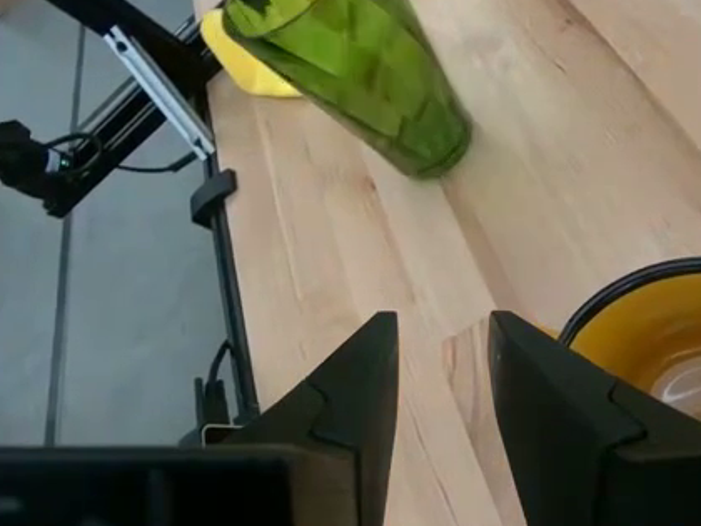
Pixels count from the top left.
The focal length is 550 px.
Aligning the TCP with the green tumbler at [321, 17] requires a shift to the left.
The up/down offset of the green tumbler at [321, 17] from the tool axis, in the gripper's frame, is 6.4 cm up.
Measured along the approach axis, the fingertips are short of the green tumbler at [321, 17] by 19.4 cm.
